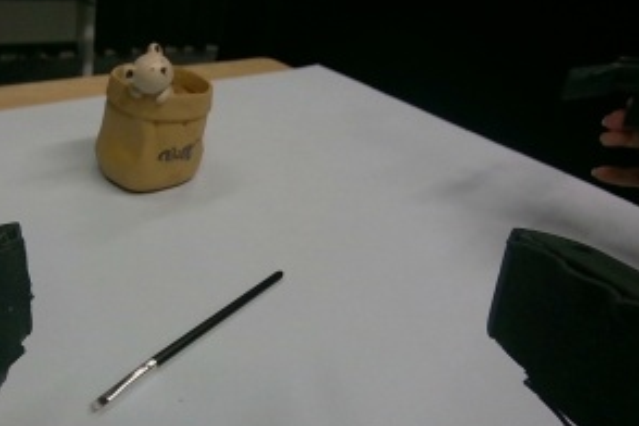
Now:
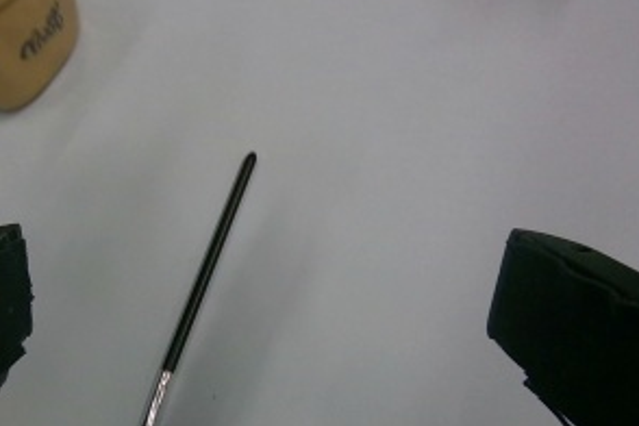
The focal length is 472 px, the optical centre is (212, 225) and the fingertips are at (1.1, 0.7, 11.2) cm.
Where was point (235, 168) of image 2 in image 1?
[264, 276]
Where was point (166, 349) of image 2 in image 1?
[162, 351]
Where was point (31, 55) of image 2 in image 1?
[164, 160]
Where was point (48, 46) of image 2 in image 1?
[175, 163]
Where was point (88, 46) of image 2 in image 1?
[195, 184]
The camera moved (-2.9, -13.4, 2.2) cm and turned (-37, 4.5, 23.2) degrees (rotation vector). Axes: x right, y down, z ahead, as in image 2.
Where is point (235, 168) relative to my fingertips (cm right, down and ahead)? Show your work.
Match in image 1: (264, 276)
Lens distortion: small
Without the rotation = (264, 276) rotated by (37, -4.5, -23.2) degrees = (180, -69)
Disparity in y = -69 − 168 = -237 px
Pixels from centre = -69 − 225 = -294 px
Depth = (focal length × move down − pixels from centre × move ahead) ÷ disparity = (472 × (-13.4) − (-294) × 2.2) ÷ (-237) = (-6324.8 − (-646.8)) ÷ (-237) = -5678 ÷ (-237) = 24.0 cm
Right of the camera = (x − centre x) × depth ÷ focal length = (235 − 212) × 24.0 ÷ 472 = 1.2 cm
Down from the camera = (y − centre y) × depth ÷ focal length = (168 − 225) × 24.0 ÷ 472 = -2.9 cm
From the fingertips = (right, down, depth) − fingertips = (1.2, -2.9, 24.0) − (1.1, 0.7, 11.2) = (0.1, -3.6, 12.8) cm
Would closing now pinch that exact spot? no
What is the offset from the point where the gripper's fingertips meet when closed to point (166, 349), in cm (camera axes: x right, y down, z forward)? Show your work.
Match in image 1: (162, 351)
Lens distortion: small
Without the rotation = (162, 351) rotated by (37, -4.5, -23.2) degrees = (113, 61)
Disparity in y = 61 − 349 = -288 px
Pixels from centre = 61 − 225 = -164 px
Depth = (focal length × move down − pixels from centre × move ahead) ÷ disparity = (472 × (-13.4) − (-164) × 2.2) ÷ (-288) = (-6324.8 − (-360.8)) ÷ (-288) = -5964 ÷ (-288) = 20.7 cm
Right of the camera = (x − centre x) × depth ÷ focal length = (166 − 212) × 20.7 ÷ 472 = -2.0 cm
Down from the camera = (y − centre y) × depth ÷ focal length = (349 − 225) × 20.7 ÷ 472 = 5.4 cm
From the fingertips = (right, down, depth) − fingertips = (-2.0, 5.4, 20.7) − (1.1, 0.7, 11.2) = (-3.1, 4.7, 9.5) cm
Would closing now pinch that exact spot? no
